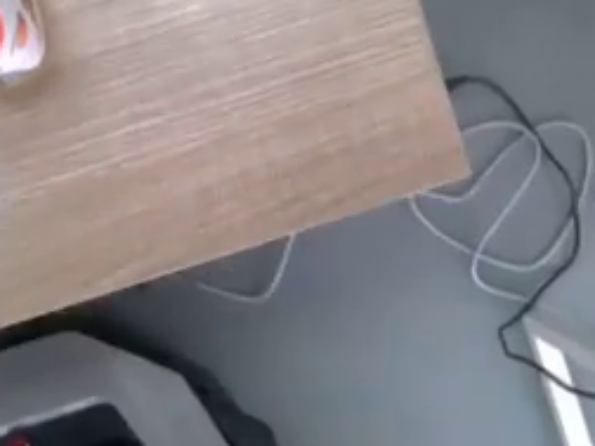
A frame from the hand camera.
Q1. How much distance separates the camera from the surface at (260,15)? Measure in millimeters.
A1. 399

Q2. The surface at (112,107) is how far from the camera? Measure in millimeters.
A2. 396

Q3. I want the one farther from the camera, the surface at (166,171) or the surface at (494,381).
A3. surface at (494,381)

